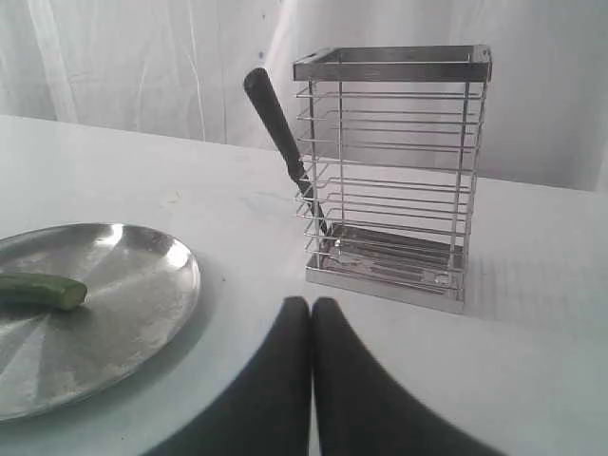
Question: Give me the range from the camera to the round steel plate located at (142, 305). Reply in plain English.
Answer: About 41.8 cm.

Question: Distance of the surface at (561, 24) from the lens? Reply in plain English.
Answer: That's 65.8 cm.

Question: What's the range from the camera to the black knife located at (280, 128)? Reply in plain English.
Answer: It's roughly 40.1 cm from the lens.

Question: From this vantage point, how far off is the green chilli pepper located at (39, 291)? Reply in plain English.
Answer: The camera is 41.2 cm from the green chilli pepper located at (39, 291).

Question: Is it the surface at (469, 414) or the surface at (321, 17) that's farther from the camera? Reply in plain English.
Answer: The surface at (321, 17) is more distant.

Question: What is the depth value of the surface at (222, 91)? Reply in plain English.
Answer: It's roughly 89.6 cm from the lens.

